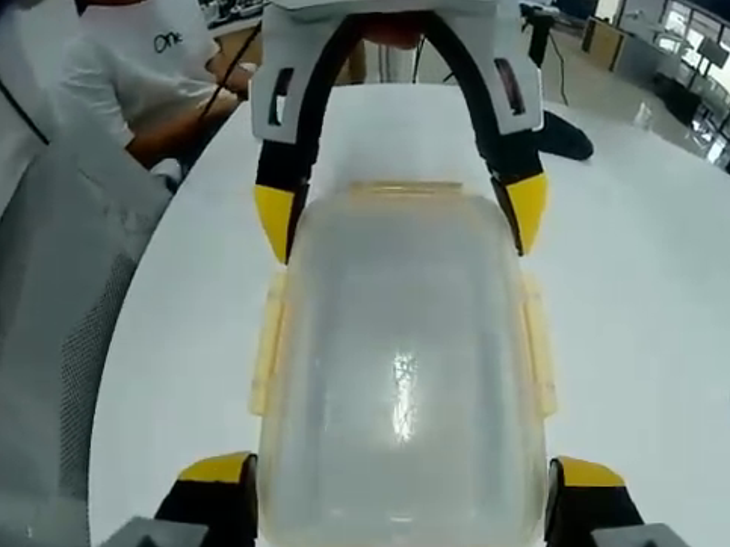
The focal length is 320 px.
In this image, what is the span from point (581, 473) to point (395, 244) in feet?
0.476

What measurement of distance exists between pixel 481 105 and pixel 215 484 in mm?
173

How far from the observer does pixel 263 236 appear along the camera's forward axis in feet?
0.853

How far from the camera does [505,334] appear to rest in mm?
147

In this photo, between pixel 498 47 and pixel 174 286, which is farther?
pixel 174 286

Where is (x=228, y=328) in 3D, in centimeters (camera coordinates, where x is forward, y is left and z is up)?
(21.5, 10.0, -3.8)

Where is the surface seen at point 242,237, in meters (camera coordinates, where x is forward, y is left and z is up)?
(0.262, 0.106, 0.032)

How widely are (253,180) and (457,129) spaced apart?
23.0cm

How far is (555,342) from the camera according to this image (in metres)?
0.186

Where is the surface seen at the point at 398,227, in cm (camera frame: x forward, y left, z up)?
(18.1, -1.9, 2.7)

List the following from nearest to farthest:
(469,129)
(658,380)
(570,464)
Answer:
1. (570,464)
2. (658,380)
3. (469,129)

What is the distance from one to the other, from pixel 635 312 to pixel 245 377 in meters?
0.302

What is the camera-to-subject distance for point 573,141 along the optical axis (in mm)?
286

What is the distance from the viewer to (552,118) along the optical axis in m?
0.295

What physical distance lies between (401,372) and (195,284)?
0.618ft

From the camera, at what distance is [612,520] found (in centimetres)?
4.2

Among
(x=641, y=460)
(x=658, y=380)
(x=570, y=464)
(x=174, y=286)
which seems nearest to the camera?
(x=570, y=464)

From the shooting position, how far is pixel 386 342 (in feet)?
0.514

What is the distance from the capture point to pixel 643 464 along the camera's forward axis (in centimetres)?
12.5

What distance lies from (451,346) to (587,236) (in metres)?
0.189

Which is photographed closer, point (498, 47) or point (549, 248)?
point (498, 47)

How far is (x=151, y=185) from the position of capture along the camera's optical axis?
302mm

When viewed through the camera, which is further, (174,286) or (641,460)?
(174,286)
